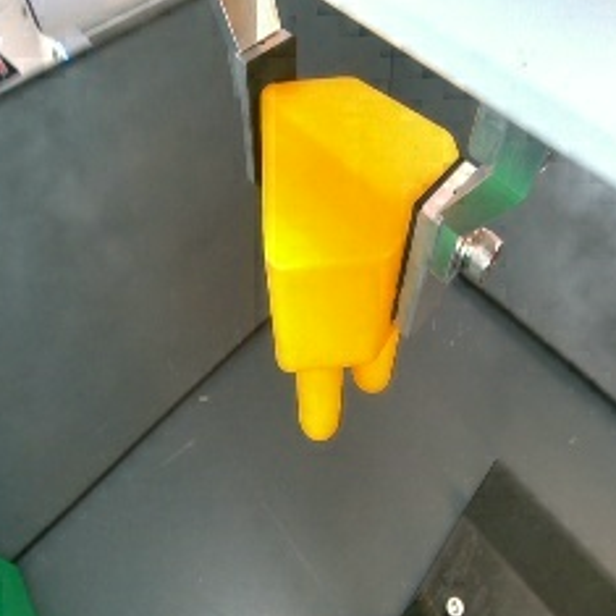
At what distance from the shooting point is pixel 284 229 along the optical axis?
117mm

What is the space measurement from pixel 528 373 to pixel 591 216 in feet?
0.369

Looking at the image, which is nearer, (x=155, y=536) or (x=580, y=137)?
(x=580, y=137)

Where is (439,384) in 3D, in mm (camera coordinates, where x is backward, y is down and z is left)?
(-359, 50, -115)

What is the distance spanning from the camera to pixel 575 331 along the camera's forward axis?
1.159 feet

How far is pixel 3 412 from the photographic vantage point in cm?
28.7

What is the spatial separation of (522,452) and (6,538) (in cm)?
39.1

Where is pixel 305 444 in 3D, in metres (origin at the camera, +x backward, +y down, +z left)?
(-0.336, 0.084, 0.002)

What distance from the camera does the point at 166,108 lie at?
33.3 cm

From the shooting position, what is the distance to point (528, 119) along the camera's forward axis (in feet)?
0.222

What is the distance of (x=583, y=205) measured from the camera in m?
0.346

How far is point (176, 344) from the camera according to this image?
1.132 feet

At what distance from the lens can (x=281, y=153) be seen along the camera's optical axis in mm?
132

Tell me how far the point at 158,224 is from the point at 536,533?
32.7 centimetres

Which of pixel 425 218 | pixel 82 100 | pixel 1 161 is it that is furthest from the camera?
pixel 82 100

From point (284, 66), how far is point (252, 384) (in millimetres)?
245

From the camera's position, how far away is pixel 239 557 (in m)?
0.297

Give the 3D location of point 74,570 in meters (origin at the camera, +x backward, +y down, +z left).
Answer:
(-0.295, 0.143, 0.170)

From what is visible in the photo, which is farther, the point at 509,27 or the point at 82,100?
the point at 82,100

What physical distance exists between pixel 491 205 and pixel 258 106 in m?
0.091

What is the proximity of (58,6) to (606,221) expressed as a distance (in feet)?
2.668

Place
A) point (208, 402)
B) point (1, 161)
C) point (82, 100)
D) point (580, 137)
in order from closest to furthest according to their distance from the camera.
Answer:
1. point (580, 137)
2. point (1, 161)
3. point (82, 100)
4. point (208, 402)

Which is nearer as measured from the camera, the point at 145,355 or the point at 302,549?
the point at 302,549
